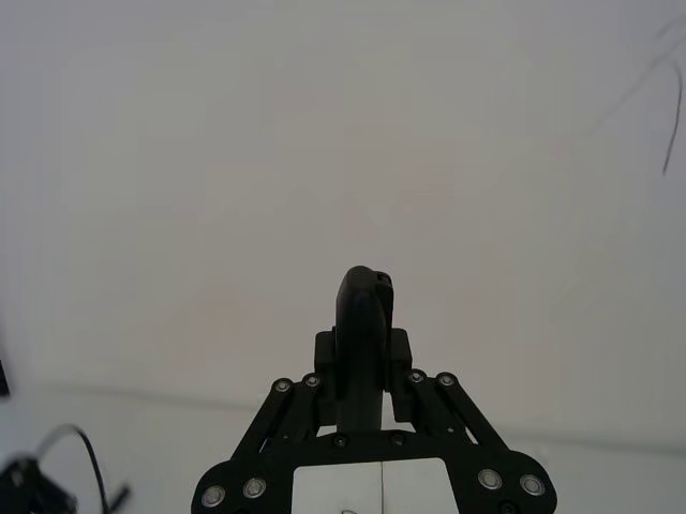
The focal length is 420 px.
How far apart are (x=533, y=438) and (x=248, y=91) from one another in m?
0.496

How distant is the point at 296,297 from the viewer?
47.6 centimetres

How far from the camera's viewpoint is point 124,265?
1.627ft

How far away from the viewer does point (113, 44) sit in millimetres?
403

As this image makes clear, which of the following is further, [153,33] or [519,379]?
[519,379]

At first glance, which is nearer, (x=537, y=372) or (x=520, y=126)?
(x=520, y=126)

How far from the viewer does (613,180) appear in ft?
1.241

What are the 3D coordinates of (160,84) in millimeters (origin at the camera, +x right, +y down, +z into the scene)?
(-181, -170, 410)

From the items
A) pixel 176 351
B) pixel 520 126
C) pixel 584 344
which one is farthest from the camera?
pixel 176 351

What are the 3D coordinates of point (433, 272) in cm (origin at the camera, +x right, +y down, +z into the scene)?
(9.2, 1.6, 43.8)

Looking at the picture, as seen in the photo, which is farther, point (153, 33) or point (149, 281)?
point (149, 281)

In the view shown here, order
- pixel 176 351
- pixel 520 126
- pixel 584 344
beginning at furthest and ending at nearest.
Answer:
pixel 176 351
pixel 584 344
pixel 520 126

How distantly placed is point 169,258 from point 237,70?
223 millimetres

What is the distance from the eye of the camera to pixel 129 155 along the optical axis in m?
0.443

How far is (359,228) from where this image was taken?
43.3cm

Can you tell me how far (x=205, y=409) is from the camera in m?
0.559

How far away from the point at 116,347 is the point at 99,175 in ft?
0.744

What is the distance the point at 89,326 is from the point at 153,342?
9.0 cm

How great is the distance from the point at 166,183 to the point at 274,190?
120mm

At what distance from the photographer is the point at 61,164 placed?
1.506 ft

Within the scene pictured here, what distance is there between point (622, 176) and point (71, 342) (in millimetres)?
665

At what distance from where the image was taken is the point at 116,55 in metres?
0.406

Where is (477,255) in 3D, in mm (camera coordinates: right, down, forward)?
(133, -2, 424)
